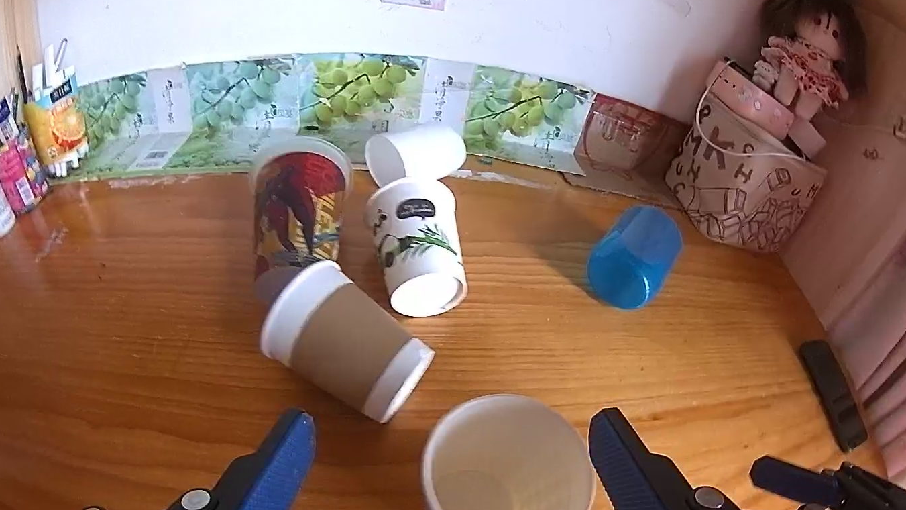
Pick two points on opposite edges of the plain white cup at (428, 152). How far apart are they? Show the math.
Actual size ≈ 10.4 cm
Endpoints: (364, 161), (465, 147)
Apparent size = √((465 − 364)² + (161 − 147)²) = 102 px
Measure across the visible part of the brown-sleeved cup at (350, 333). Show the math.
Actual size ≈ 5.7 cm
Endpoints: (317, 385), (372, 300)
Apparent size = √((372 − 317)² + (385 − 300)²) = 101 px
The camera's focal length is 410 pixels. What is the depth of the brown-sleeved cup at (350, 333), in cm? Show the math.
Distance = focal length × actual size ÷ apparent size = 410 × 5.7 ÷ 101 = 23.1 cm
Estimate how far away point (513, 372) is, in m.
0.28
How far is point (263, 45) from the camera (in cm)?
37.7
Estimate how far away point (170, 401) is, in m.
0.22
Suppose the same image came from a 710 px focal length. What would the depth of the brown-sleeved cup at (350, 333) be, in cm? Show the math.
Distance = focal length × actual size ÷ apparent size = 710 × 5.7 ÷ 101 = 40.1 cm
